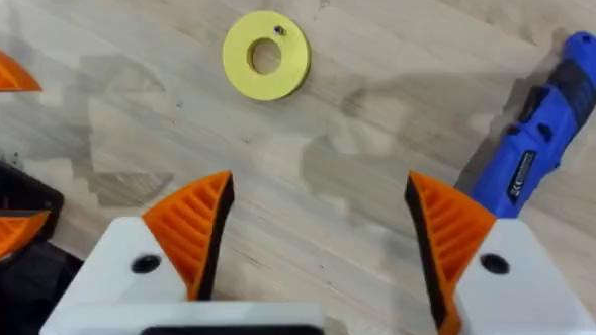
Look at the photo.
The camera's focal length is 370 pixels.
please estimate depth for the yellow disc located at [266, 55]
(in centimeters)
About 38.8 centimeters.
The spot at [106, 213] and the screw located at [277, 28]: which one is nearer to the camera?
The screw located at [277, 28] is nearer.
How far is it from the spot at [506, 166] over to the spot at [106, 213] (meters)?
It comes to 0.449 meters.
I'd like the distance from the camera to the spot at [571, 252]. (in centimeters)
Around 37.4 centimeters.
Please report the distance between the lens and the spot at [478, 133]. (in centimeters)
The depth is 36.7 centimeters.
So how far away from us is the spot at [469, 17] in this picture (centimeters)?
Depth: 34.7 centimeters.
